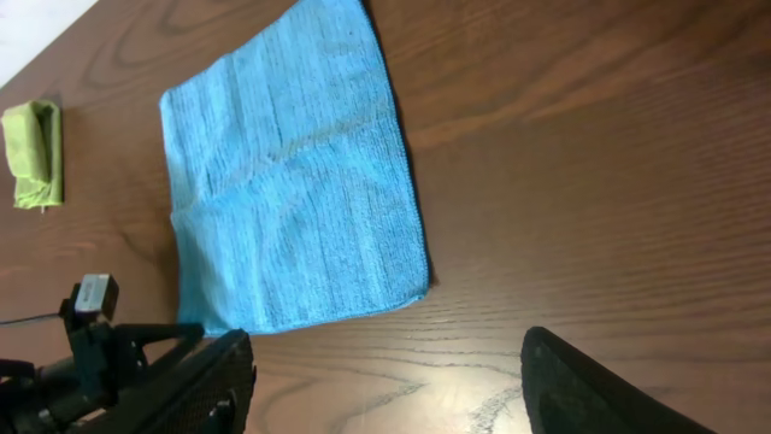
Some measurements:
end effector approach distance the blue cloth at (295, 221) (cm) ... 26.1
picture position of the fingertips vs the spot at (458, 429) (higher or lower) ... higher
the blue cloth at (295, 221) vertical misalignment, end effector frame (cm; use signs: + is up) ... -8.7
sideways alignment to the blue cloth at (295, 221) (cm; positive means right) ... -8.3
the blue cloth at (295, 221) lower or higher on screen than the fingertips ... higher
